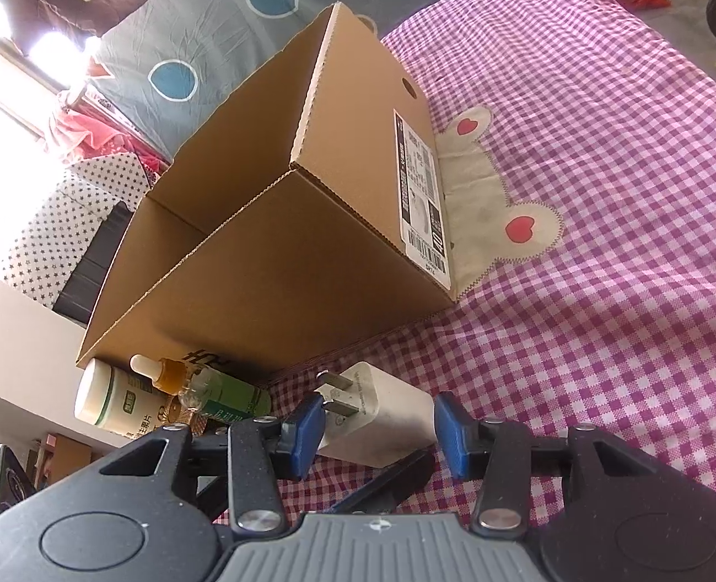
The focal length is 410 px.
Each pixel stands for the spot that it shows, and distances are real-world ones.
**Question:** Now find how far the spot at (x=172, y=151) is from the spot at (x=592, y=344). Reply in plain English.
**Answer:** The spot at (x=592, y=344) and the spot at (x=172, y=151) are 189.4 centimeters apart.

**Question:** Find the depth of the spot at (x=592, y=344). Reply in plain English.
**Answer:** In camera coordinates, the spot at (x=592, y=344) has a depth of 14.4 centimeters.

**Question:** From where this photo was taken, how far away is the spot at (x=172, y=151)? Reply in plain English.
**Answer:** The spot at (x=172, y=151) lies at roughly 165.6 centimeters from the camera.

**Question:** Could you figure out which of the spot at (x=511, y=263) and the spot at (x=429, y=88) is farther away? Reply in plain English.
**Answer:** Comparing the spot at (x=429, y=88) and the spot at (x=511, y=263), the more distant object is the spot at (x=429, y=88).

